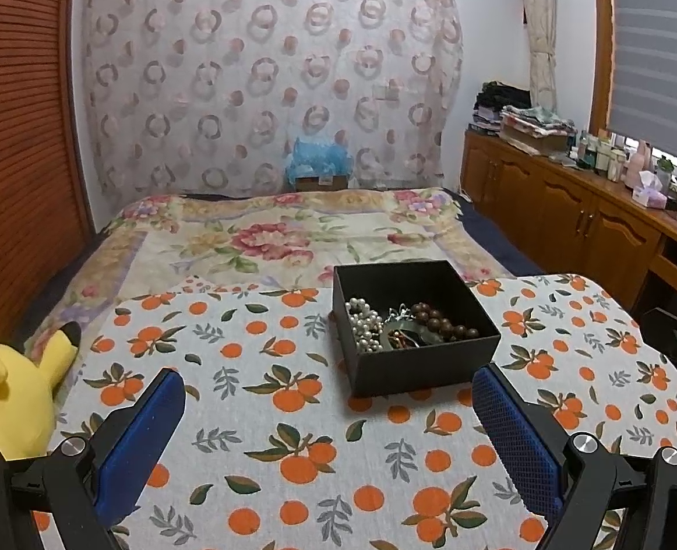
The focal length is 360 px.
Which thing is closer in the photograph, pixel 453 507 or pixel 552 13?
pixel 453 507

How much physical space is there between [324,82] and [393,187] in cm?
78.0

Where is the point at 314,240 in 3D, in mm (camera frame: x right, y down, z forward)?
(-77, -111, 1171)

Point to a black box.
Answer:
[415, 327]

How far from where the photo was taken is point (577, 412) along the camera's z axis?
269 millimetres

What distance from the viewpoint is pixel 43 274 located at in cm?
79.5

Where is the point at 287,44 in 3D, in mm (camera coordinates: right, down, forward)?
(-282, -1303, 1717)

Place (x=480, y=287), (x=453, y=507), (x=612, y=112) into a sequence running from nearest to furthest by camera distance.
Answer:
(x=453, y=507), (x=480, y=287), (x=612, y=112)

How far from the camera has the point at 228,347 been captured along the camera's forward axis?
1.111 feet

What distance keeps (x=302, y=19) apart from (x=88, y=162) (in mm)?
1536

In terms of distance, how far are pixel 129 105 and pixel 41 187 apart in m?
1.201

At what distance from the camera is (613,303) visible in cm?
41.6

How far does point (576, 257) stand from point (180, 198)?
174.6 cm

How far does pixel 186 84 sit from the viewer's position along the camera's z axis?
169.9cm

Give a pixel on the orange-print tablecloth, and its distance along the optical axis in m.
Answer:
(307, 461), 0.241 m

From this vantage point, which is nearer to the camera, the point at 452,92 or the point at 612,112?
the point at 612,112

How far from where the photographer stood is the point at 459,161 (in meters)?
2.260

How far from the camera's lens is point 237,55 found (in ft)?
5.535

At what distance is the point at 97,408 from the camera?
25.5 centimetres
